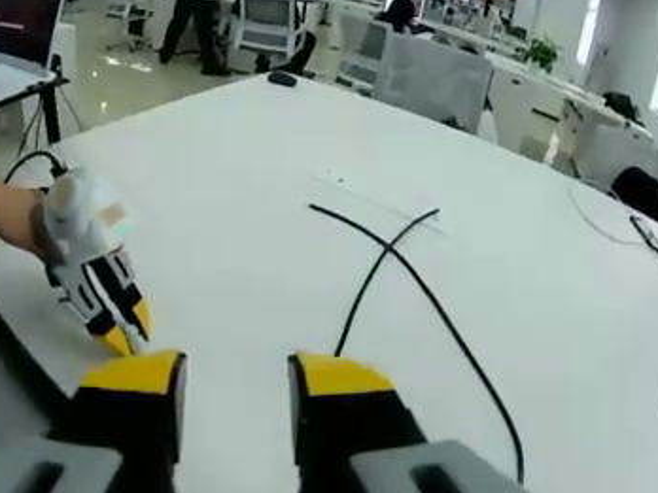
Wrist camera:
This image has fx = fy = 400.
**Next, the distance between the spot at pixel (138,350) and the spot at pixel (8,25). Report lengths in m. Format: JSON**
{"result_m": 0.770}

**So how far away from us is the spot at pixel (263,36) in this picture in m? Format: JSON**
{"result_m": 2.909}

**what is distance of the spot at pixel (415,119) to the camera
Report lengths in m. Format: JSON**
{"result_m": 1.153}

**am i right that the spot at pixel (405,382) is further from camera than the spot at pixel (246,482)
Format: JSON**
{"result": true}

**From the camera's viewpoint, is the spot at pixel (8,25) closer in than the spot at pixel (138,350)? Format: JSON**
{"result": false}

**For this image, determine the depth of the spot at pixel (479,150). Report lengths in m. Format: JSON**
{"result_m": 1.065}

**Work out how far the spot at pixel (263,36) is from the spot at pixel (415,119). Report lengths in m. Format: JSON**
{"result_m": 2.334}

